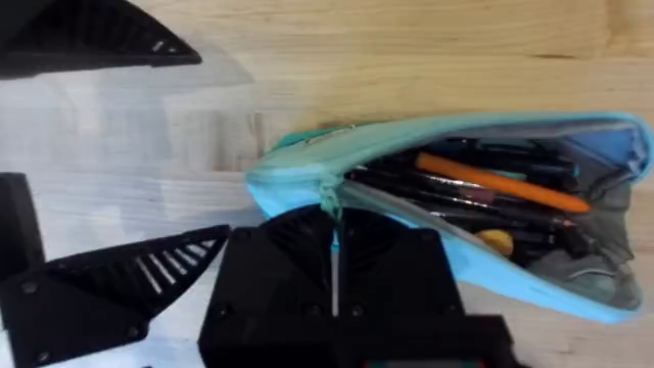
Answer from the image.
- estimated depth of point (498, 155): 235mm
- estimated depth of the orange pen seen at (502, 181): 230mm
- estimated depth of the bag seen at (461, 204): 237mm
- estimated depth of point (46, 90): 305mm
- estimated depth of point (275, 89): 285mm
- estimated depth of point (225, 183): 292mm
